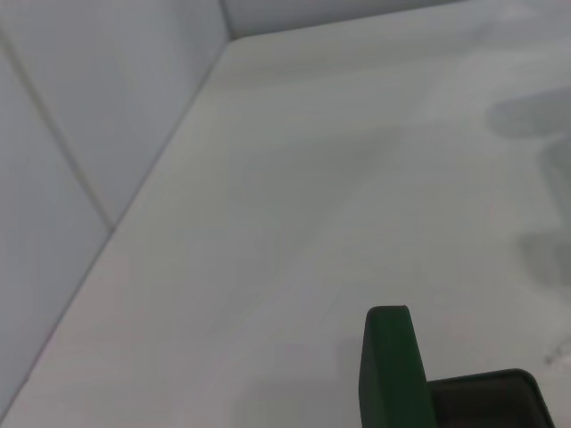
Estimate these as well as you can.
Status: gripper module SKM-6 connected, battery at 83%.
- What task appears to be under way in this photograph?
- No particular task is evident, as nothing is visibly being grasped or handled.
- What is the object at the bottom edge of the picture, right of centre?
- It appears to be part of the gripper, with a dark green upright piece beside a blackish rounded one.
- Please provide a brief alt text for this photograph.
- A blurred view of a plain, pale surface bordered by light panels, with dark shapes in the foreground.
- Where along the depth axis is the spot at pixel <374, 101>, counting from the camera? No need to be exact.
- Depth: 51 cm.
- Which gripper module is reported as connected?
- SKM-6
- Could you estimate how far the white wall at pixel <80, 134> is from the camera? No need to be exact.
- 42 cm, roughly.
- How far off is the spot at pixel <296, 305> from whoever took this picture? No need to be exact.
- Somewhere near 34 cm.
